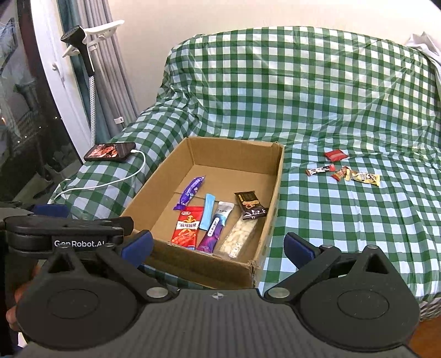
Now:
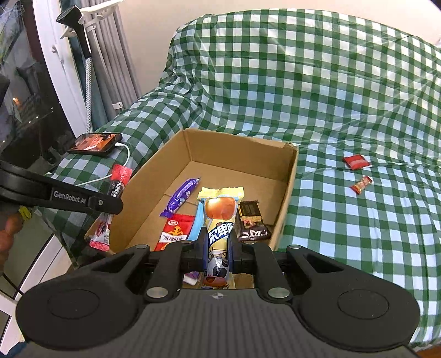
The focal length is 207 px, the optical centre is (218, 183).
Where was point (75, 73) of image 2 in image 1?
[76, 90]
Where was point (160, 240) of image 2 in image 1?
[177, 227]
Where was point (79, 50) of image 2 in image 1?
[80, 68]
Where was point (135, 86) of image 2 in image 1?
[132, 101]
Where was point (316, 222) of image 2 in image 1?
[304, 205]
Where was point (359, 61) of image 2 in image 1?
[333, 69]
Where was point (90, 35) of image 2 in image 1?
[92, 54]
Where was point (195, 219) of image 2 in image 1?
[204, 209]
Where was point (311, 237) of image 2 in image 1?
[301, 216]
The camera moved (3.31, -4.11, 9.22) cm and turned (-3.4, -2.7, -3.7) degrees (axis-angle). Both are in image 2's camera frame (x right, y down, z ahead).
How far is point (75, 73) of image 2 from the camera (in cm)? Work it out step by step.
In image 1: (76, 90)
Lens distortion: too large to triangulate
Estimated depth ≈ 75.0 cm
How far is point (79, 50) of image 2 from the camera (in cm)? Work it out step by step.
In image 1: (80, 68)
Lens distortion: too large to triangulate
Estimated depth ≈ 62.7 cm
